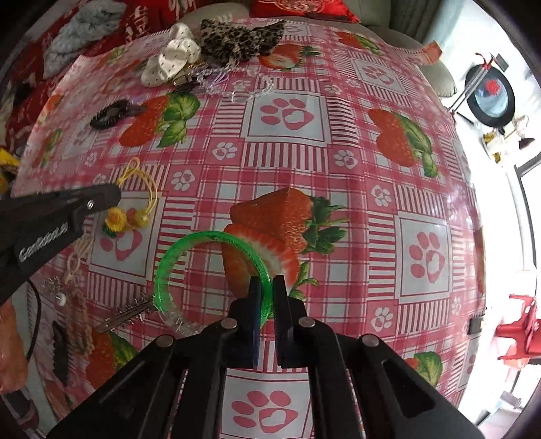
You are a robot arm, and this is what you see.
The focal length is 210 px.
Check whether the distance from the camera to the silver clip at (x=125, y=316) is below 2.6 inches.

No.

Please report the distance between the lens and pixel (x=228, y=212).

5.5 inches.

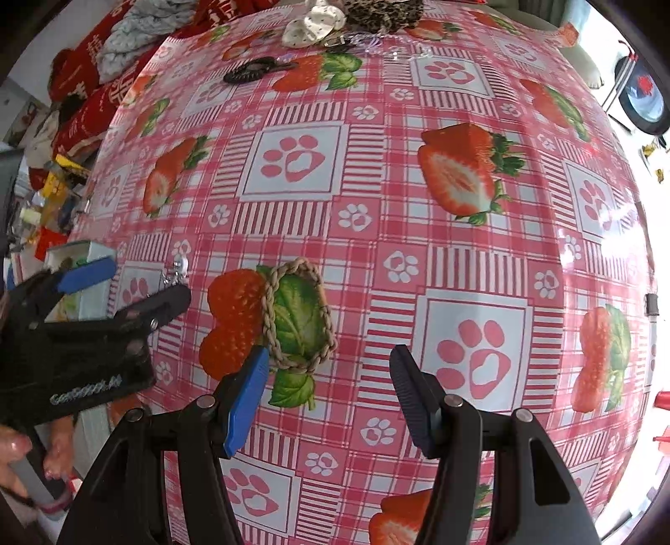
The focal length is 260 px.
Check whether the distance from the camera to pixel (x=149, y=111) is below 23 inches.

Yes.

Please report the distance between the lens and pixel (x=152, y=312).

4.2 inches.

